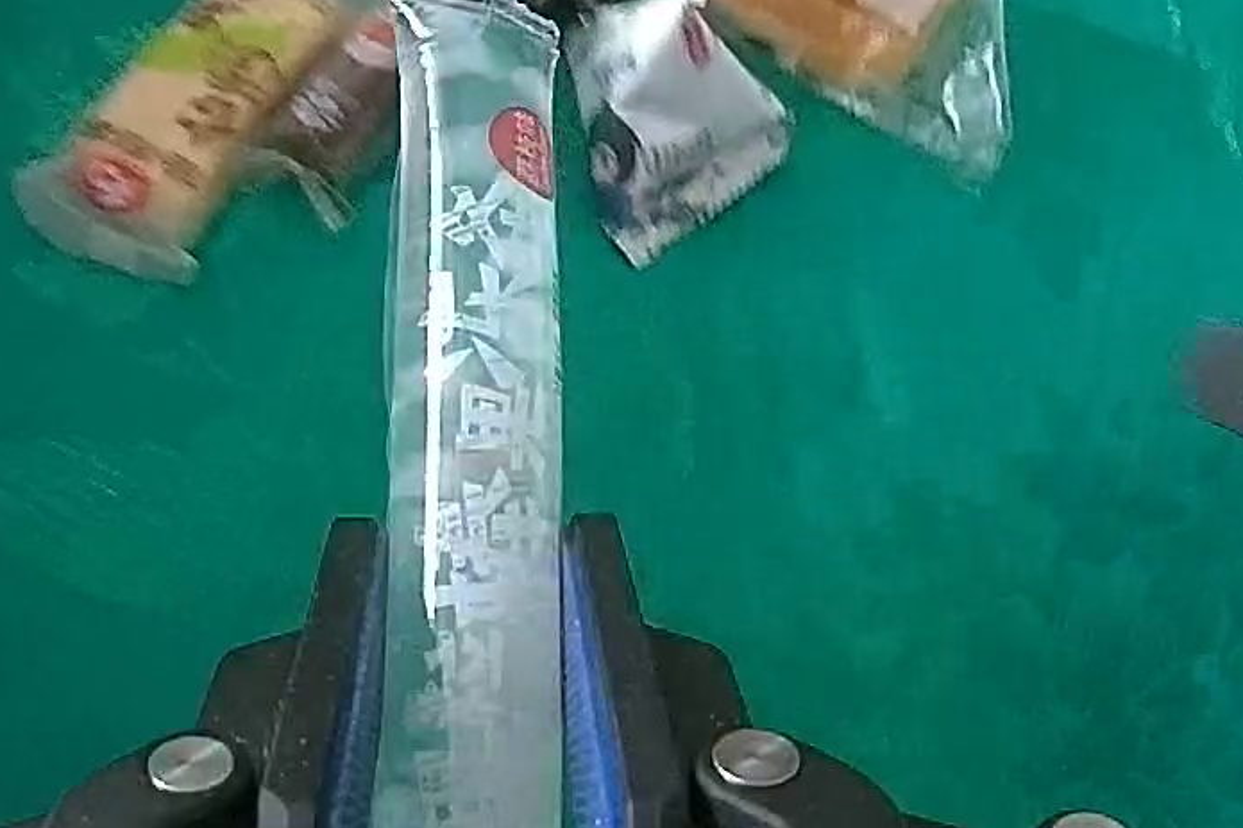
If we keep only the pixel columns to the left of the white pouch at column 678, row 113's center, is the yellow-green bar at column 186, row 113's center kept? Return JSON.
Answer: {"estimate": "yes"}
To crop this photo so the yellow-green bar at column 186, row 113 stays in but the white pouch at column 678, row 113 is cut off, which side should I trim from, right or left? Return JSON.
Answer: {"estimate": "right"}
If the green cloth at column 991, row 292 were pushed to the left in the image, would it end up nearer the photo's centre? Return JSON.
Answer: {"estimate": "yes"}
